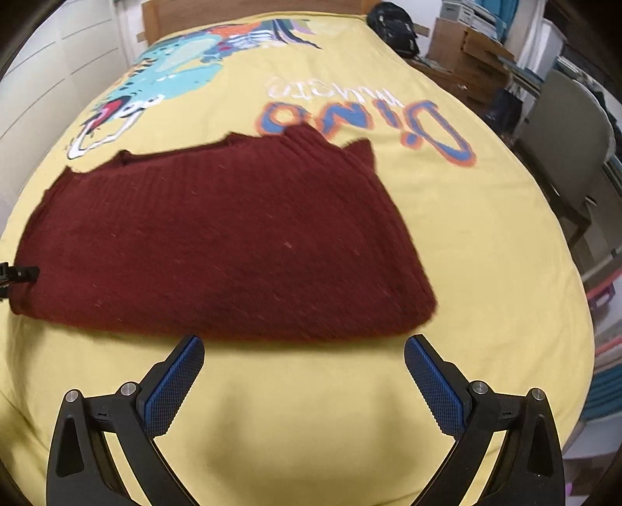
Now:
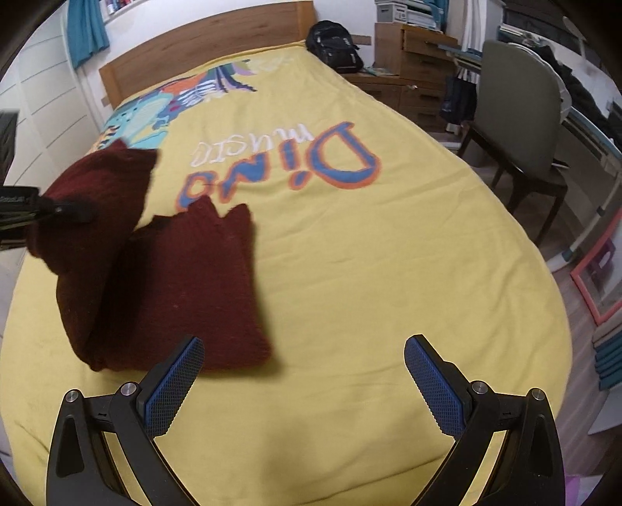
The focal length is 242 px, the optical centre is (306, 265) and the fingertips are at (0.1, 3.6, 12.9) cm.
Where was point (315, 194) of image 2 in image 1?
[428, 159]
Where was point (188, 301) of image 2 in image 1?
[308, 241]
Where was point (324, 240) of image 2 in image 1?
[447, 207]
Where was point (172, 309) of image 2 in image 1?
[283, 248]
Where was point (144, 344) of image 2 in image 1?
[231, 298]
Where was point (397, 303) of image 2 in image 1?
[507, 286]
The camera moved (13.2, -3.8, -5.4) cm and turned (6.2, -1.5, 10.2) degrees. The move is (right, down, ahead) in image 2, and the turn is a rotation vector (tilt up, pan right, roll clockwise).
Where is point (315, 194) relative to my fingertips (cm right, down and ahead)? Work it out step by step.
Match in image 1: (428, 159)
Lens distortion: too large to triangulate
Estimated depth ≈ 33.5 cm
Right of the camera ≈ 1.2 cm
Down from the camera ≈ -10.2 cm
From the fingertips = (right, down, depth) − fingertips = (1.2, -10.2, 33.5) − (0.1, 3.6, 12.9) = (1.1, -13.8, 20.6) cm
Between the fingers? no
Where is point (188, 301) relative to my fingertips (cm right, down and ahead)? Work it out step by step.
Match in image 1: (308, 241)
Lens distortion: too large to triangulate
Estimated depth ≈ 24.3 cm
Right of the camera ≈ -13.2 cm
Down from the camera ≈ 4.0 cm
From the fingertips = (right, down, depth) − fingertips = (-13.2, 4.0, 24.3) − (0.1, 3.6, 12.9) = (-13.3, 0.4, 11.4) cm
Between the fingers? no
